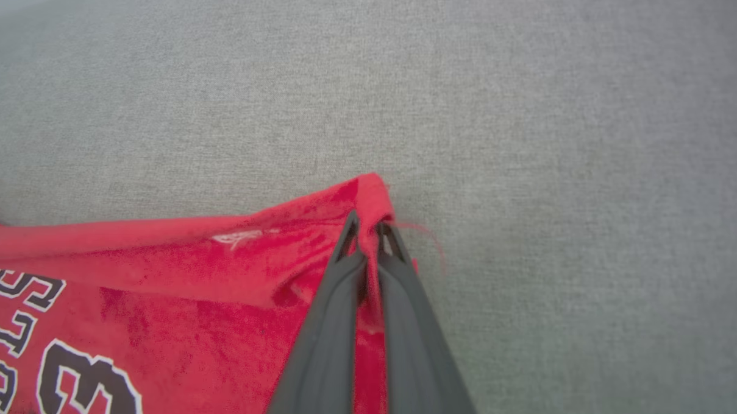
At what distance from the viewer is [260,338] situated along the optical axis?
14.5 centimetres

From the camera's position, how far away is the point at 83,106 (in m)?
0.219

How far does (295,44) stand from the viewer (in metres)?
0.201

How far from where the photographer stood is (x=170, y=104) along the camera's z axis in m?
0.202

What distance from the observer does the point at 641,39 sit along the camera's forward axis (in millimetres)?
167

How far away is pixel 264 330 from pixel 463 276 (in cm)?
10.0

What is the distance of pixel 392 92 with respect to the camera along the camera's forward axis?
17.5 centimetres

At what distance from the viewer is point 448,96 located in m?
0.169

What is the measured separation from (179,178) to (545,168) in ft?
0.681

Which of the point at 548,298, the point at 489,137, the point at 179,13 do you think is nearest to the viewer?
the point at 548,298

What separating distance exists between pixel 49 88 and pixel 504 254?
1.223ft

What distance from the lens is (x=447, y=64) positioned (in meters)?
0.177

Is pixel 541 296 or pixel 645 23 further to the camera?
pixel 645 23

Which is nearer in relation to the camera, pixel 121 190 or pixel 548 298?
pixel 548 298

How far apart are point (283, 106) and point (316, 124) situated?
0.089 feet

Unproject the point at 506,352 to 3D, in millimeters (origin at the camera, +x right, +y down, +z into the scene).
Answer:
(61, 64, 131)

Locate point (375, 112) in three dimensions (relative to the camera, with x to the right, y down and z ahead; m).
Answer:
(0.004, -0.055, 0.172)

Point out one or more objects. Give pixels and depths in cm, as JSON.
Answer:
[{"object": "garment", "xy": [160, 258], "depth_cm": 16.4}]
